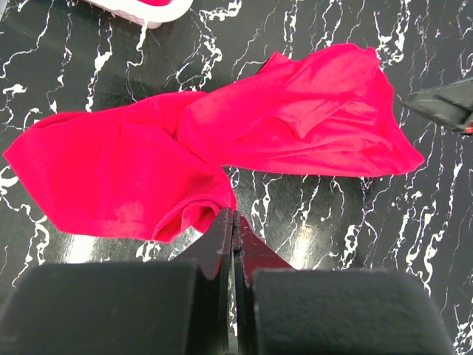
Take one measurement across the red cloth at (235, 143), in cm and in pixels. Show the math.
Physical span ≈ 52.2 cm
Edge pixels: (36, 199), (391, 100)
Span in the image = √((391 - 36)² + (199 - 100)²) = 369 px
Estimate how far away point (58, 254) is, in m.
0.35
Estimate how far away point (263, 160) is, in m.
0.40
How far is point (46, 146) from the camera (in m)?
0.33
